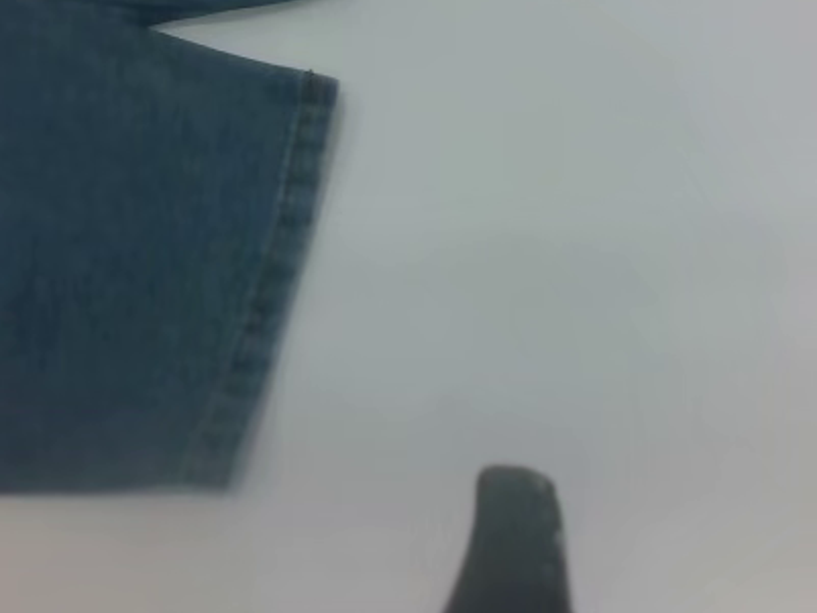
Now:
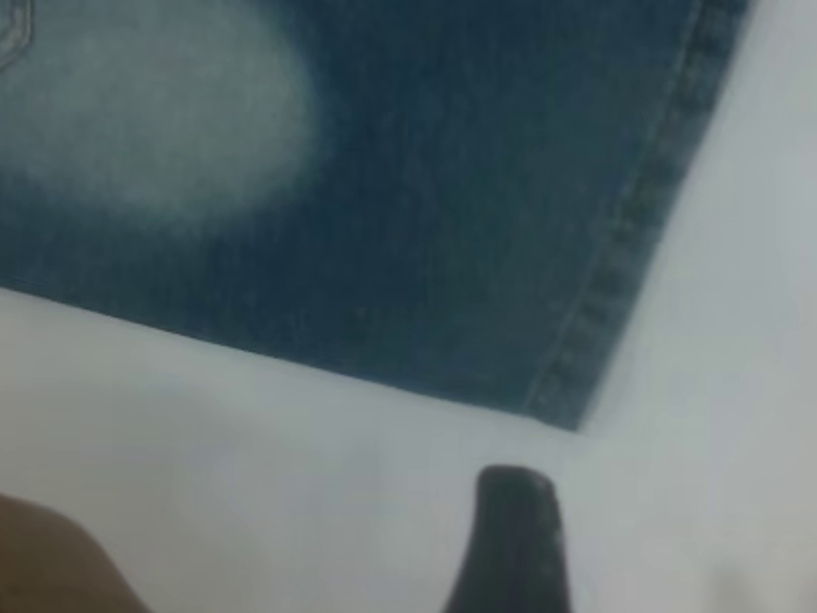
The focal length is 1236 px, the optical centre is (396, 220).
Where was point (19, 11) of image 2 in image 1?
out of view
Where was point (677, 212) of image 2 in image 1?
[293, 301]
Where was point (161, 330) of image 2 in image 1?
out of view
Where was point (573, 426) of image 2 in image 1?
[224, 482]
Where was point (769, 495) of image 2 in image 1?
[396, 503]
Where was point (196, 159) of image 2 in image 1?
out of view
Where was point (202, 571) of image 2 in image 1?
out of view
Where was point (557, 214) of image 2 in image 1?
[195, 322]
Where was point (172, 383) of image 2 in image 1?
out of view
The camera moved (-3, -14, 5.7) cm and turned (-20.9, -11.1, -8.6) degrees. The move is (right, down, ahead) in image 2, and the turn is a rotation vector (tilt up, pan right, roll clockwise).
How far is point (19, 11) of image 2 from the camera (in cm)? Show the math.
Match in image 1: out of view, so can't triangulate
Estimated depth ≈ 47.7 cm
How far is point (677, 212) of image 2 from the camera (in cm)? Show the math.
Match in image 1: (293, 301)
Lens distortion: small
Corrected for the turn = (293, 301) rotated by (20.9, 11.1, 8.6) degrees = (560, -160)
Shift in y = -160 - 212 = -372 px
Pixels from centre = -160 - 220 = -380 px
Depth = (focal length * move down - pixels from centre * move ahead) / shift = (1236 * (-14) - (-380) * 5.7) / (-372) = (-17304 - (-2166)) / (-372) = -15138 / (-372) = 40.7 cm
